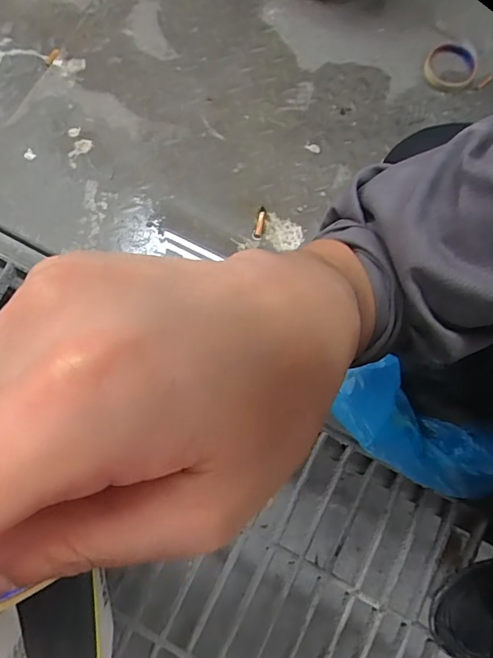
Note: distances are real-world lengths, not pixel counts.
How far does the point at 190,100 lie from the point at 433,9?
44.1cm

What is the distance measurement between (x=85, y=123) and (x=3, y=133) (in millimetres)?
135

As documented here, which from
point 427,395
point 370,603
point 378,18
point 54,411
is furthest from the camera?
point 378,18

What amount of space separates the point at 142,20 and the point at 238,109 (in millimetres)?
233

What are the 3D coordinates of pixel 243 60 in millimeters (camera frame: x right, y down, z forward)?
(-5, -461, 810)

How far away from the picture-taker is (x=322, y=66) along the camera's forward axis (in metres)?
0.808

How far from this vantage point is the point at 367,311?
30.6 cm

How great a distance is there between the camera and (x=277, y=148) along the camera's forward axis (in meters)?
0.782

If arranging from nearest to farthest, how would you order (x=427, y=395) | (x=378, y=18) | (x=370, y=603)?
(x=370, y=603) < (x=427, y=395) < (x=378, y=18)

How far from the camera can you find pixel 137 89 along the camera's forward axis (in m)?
0.807

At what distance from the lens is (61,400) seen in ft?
0.279

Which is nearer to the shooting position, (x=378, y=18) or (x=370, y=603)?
(x=370, y=603)

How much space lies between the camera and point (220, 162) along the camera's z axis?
770 millimetres

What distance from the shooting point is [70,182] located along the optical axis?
77.2 cm

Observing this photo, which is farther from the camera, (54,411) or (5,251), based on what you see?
(5,251)

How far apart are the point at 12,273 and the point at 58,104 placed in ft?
0.973

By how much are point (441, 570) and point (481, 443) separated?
18.8 centimetres

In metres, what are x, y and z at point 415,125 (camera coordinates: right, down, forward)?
(0.291, -0.349, 0.809)

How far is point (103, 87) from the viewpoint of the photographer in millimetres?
813

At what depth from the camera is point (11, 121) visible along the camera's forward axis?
0.786m

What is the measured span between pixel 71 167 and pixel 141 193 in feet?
0.415

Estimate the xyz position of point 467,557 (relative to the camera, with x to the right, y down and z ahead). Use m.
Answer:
(0.315, 0.326, 0.674)
